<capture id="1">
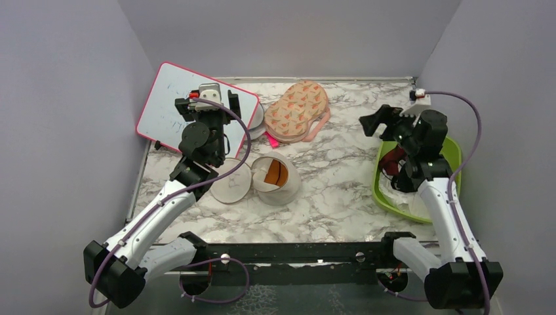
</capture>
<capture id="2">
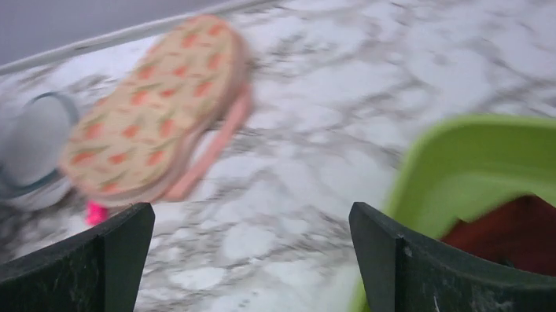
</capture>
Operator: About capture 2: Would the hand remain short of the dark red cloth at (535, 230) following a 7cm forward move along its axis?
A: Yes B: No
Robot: B
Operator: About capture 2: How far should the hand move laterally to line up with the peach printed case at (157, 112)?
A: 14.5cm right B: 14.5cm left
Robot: B
